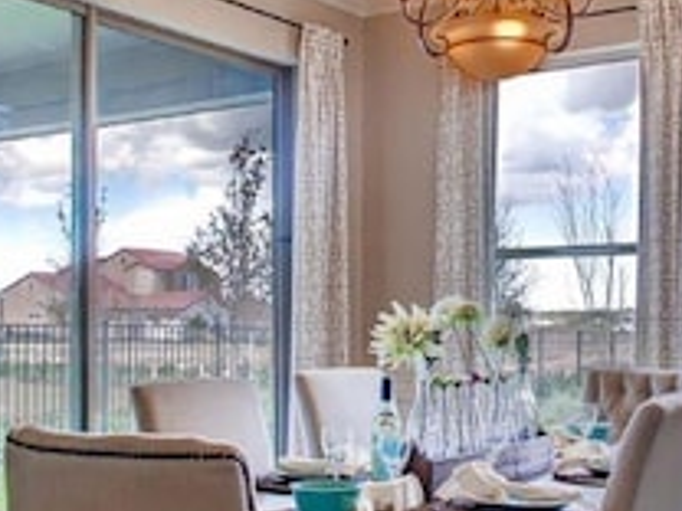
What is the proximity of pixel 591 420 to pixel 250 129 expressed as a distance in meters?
2.15

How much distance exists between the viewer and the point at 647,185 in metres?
4.65

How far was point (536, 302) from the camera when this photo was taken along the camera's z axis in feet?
16.9

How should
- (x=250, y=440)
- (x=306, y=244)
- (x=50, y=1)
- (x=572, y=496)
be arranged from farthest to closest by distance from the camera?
(x=306, y=244) → (x=50, y=1) → (x=250, y=440) → (x=572, y=496)

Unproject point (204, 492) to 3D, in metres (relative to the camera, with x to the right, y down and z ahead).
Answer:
(-0.20, 0.35, 1.71)

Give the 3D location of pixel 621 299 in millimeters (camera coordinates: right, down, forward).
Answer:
(1224, 191, 4930)

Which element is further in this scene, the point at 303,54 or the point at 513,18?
the point at 303,54

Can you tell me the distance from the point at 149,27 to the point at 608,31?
1943 millimetres

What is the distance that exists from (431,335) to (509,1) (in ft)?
3.21

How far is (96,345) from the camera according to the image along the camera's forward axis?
4.42 meters

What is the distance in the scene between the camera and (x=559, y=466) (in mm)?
3320

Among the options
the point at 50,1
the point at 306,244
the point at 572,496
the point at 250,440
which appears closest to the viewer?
the point at 572,496

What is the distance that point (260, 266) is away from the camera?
524 centimetres

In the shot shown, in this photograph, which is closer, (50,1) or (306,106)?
(50,1)

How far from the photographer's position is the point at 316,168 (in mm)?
5229

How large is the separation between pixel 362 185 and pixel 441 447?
2.67 metres

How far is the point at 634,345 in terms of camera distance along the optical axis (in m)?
4.74

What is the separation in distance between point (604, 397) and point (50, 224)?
7.06 feet

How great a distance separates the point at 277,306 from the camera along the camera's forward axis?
5288mm

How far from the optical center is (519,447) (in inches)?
122

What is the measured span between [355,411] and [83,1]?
1.82m

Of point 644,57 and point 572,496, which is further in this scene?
point 644,57

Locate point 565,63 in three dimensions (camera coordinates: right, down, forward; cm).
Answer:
(101, -86, 508)
